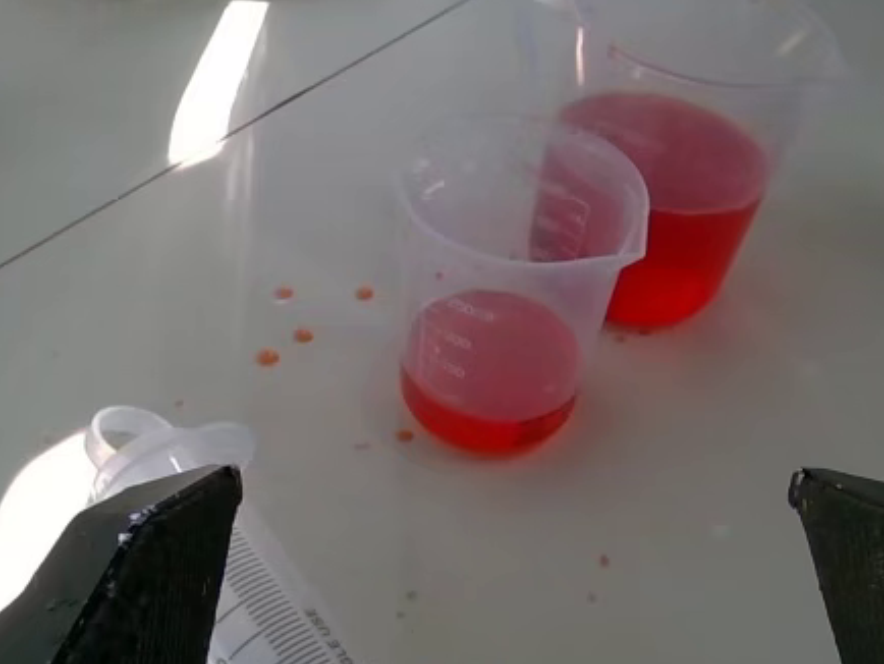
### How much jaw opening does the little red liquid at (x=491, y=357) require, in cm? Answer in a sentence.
The width across the little red liquid at (x=491, y=357) works out to 5.9 centimeters.

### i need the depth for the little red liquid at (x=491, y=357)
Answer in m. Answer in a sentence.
Relative to the camera, the little red liquid at (x=491, y=357) sits at a depth of 0.252 meters.

